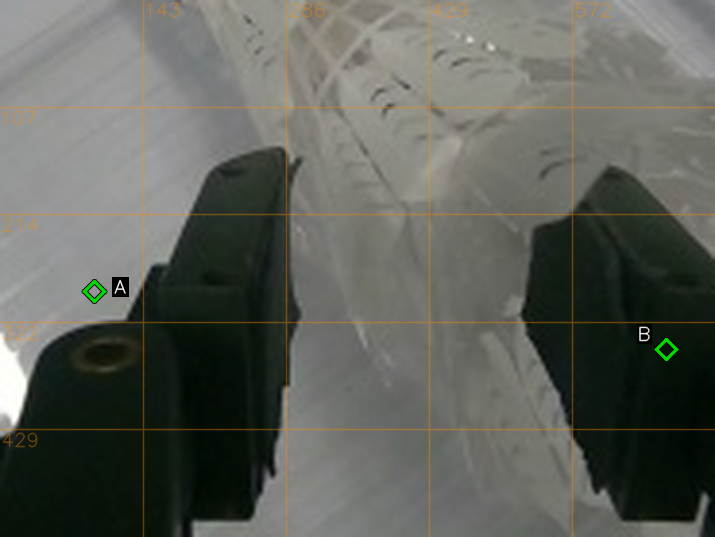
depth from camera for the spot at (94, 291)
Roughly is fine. 17 cm, roughly.
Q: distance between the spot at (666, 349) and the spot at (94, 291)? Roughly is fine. About 13 cm apart.
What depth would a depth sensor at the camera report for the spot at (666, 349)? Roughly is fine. The depth is 8 cm.
